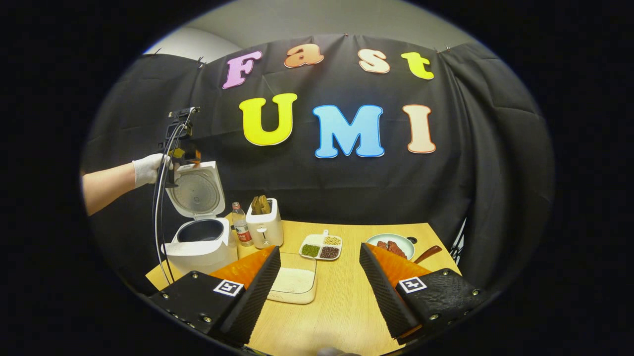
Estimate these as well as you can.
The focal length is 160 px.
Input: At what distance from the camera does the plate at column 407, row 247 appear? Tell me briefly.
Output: It's about 0.500 meters away.
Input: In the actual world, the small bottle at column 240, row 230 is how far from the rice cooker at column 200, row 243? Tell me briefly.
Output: Estimated: 0.214 meters.
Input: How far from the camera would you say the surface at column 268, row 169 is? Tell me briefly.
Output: It's about 0.825 meters away.
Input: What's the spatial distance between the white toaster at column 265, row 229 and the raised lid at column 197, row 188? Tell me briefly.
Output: About 0.313 meters apart.
